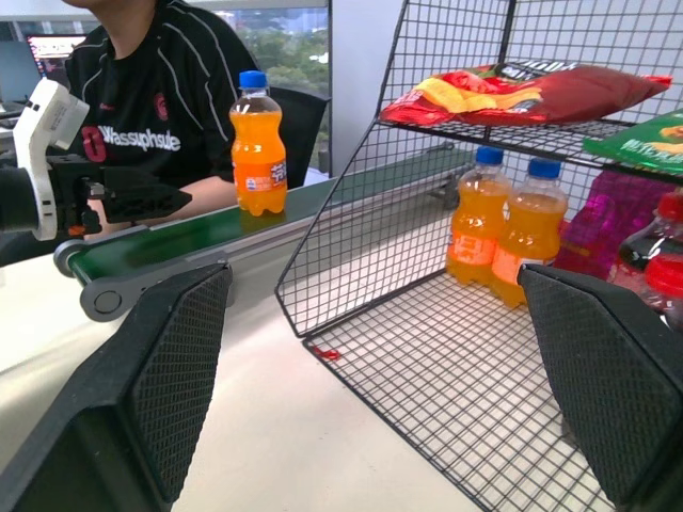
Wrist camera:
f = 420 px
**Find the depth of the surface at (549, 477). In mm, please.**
282 millimeters

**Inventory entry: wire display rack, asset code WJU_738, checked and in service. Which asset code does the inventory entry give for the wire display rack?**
The wire display rack's asset code is WJU_738.

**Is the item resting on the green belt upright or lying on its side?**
Upright

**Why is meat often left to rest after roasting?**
So it keeps its juices

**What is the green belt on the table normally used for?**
Carrying items along

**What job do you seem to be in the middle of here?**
I seem to be moving drinks between a conveyor belt and a wire rack.

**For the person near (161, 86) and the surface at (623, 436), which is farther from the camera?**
The person near (161, 86)

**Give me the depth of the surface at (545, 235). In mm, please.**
408 millimeters

